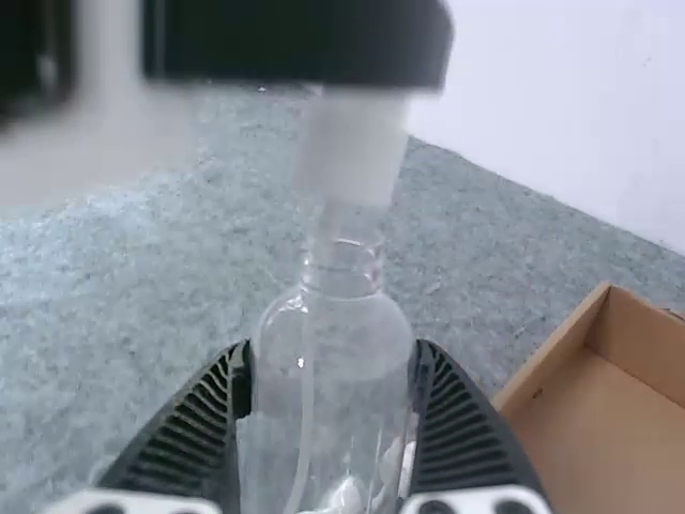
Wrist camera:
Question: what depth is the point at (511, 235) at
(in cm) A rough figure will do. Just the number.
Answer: 37

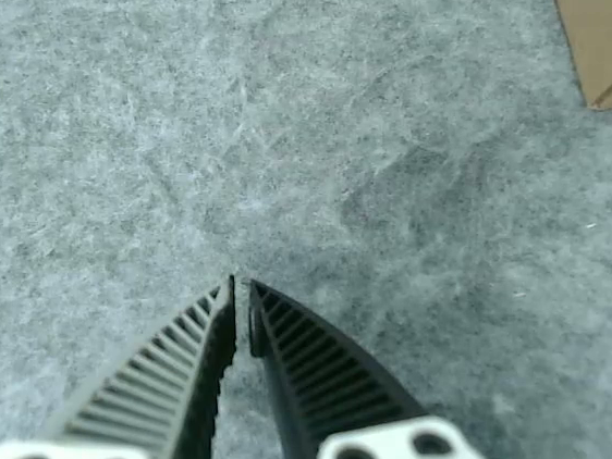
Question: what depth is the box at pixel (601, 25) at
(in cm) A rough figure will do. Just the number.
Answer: 16

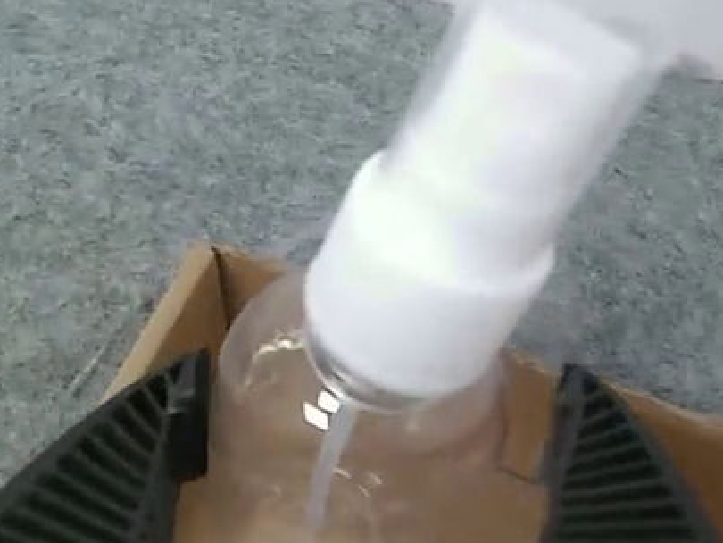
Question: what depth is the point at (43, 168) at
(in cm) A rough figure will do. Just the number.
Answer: 34

